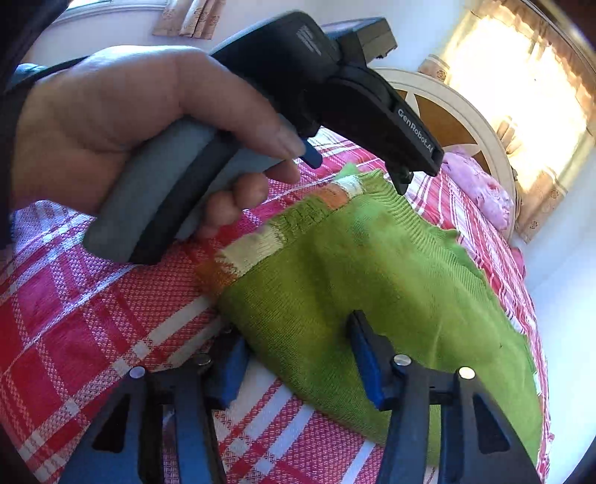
Q1. depth from camera for the spot at pixel (251, 372)
No need to be exact.
A1. I'd say 98 millimetres.

Q2. how far behind the spot at pixel (474, 384), depth-wise, is the spot at pixel (235, 279)? No need to be exact.
A2. About 60 millimetres further away.

Q3. How far away does the spot at pixel (128, 348) sit from the point where this was shot? No need to be exact.
A3. 73 millimetres from the camera.

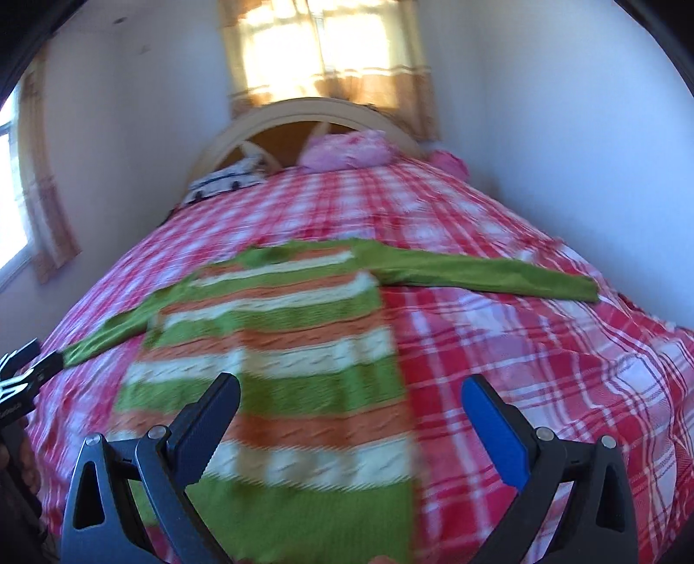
Q4. depth from camera for the spot at pixel (549, 317)
No need to be exact.
A4. I'd say 274 millimetres.

Q5. how far behind the spot at pixel (313, 361), depth-wise, is the spot at pixel (311, 124)? No need to be exact.
A5. About 1261 millimetres further away.

Q6. How far away does the spot at pixel (361, 83) sit from the point where this was shot? No need to be exact.
A6. 1413 millimetres from the camera.

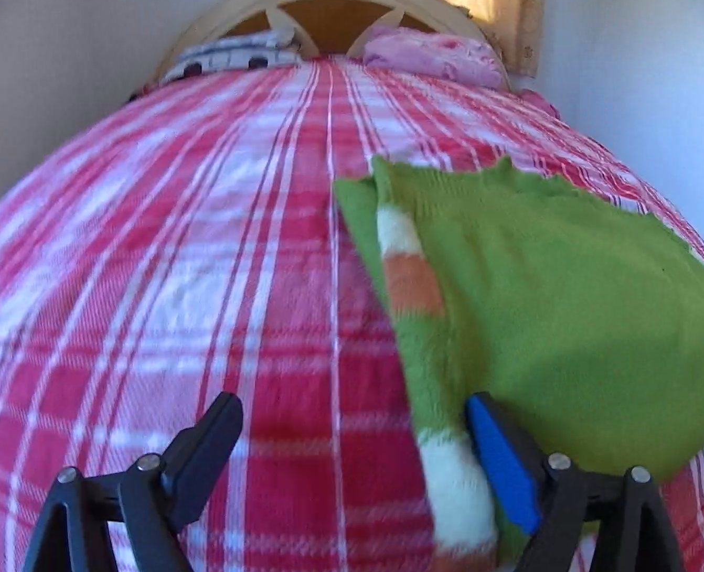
Q7. depth from camera for the spot at pixel (343, 180)
No need to be exact.
A7. I'd say 233 millimetres.

Q8. how far behind the spot at pixel (253, 335), depth-wise, is the spot at pixel (433, 176)? No need to be exact.
A8. About 111 millimetres further away.

Q9. How far away does the spot at pixel (199, 390) sit from the point where this was shot? No need to be exact.
A9. 116 millimetres from the camera.

